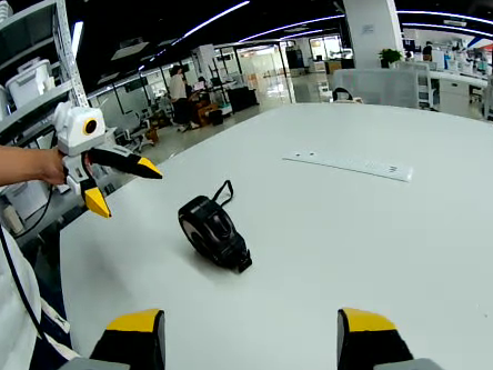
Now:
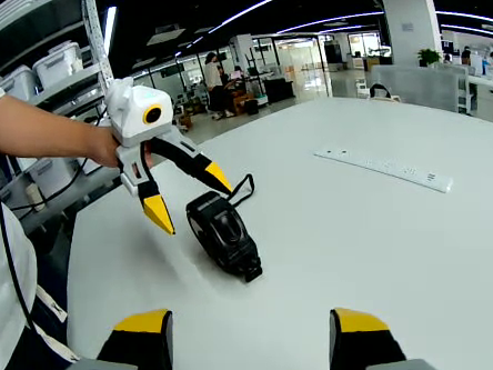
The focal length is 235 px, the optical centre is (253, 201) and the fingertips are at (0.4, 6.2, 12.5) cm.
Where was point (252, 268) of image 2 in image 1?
[244, 259]
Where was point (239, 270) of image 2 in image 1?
[232, 262]
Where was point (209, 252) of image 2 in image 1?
[201, 252]
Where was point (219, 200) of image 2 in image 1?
[209, 203]
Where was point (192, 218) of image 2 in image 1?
[186, 220]
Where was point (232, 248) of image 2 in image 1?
[224, 243]
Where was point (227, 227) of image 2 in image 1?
[219, 224]
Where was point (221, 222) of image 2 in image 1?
[214, 221]
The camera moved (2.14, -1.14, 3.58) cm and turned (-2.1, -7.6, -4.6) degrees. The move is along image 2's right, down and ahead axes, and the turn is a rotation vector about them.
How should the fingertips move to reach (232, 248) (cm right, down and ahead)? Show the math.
Same point in image 1: (224, 243)
Lens distortion: small
With the camera's turn undone = (224, 243) rotated by (2.1, 7.6, 4.6) degrees = (252, 233)
Disparity in x = 252 - 232 = 20 px
Pixels from centre = 252 - 253 = -1 px
Depth = (focal length * move right - pixels from centre * move ahead) / disparity = (235 * 2.14 - (-1) * 3.58) / 20 = (502.9 - (-3.58)) / 20 = 506.48 / 20 = 25.3 cm
Right of the camera = (x - centre x) * depth / focal length = (232 - 253) * 25.3 / 235 = -2.3 cm
Down from the camera = (y - centre y) * depth / focal length = (248 - 201) * 25.3 / 235 = 5.1 cm
Offset = (right, down, depth) - fingertips = (-2.3, 5.1, 25.3) - (0.4, 6.2, 12.5) = (-2.7, -1.1, 12.8) cm
Between the fingers? no
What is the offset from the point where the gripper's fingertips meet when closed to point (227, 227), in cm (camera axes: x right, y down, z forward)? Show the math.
Same point in image 1: (219, 224)
Lens distortion: small
With the camera's turn undone = (219, 224) rotated by (2.1, 7.6, 4.6) degrees = (249, 214)
Disparity in x = 249 - 227 = 22 px
Pixels from centre = 249 - 253 = -4 px
Depth = (focal length * move right - pixels from centre * move ahead) / disparity = (235 * 2.14 - (-4) * 3.58) / 22 = (502.9 - (-14.32)) / 22 = 517.22 / 22 = 23.5 cm
Right of the camera = (x - centre x) * depth / focal length = (227 - 253) * 23.5 / 235 = -2.6 cm
Down from the camera = (y - centre y) * depth / focal length = (227 - 201) * 23.5 / 235 = 2.6 cm
Offset = (right, down, depth) - fingertips = (-2.6, 2.6, 23.5) - (0.4, 6.2, 12.5) = (-3.0, -3.6, 11.0) cm
Between the fingers? no
